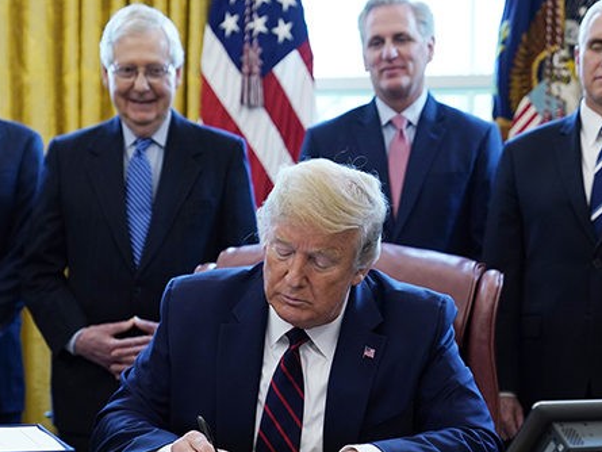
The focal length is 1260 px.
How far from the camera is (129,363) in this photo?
4.08 meters

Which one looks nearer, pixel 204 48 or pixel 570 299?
pixel 570 299

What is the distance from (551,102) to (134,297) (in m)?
2.10

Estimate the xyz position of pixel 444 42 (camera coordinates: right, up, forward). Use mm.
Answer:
(691, 883, 6085)

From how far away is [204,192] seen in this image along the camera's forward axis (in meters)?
4.33

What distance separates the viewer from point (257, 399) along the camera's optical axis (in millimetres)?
2962

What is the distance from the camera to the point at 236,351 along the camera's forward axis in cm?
300

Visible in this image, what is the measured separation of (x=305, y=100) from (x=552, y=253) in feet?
5.95

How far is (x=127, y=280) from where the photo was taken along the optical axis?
4.26m

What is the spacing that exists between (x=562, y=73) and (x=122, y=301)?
88.2 inches

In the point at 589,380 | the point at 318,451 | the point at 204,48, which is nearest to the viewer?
the point at 318,451

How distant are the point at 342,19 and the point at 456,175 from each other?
199 cm

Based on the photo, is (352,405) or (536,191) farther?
(536,191)

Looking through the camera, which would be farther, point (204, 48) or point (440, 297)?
point (204, 48)

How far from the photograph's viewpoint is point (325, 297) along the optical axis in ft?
9.53

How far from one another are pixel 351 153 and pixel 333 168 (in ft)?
5.36

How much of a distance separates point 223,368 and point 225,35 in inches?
114

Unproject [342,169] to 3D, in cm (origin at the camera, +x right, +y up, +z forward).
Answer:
(10, 13, 289)

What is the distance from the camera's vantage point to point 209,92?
563 centimetres

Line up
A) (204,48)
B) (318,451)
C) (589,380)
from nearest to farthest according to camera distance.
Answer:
(318,451)
(589,380)
(204,48)

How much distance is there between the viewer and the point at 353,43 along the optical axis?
618cm

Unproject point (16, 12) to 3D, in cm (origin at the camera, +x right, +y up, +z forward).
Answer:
(-131, 98, 581)

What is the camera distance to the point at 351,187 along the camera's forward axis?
2862 mm
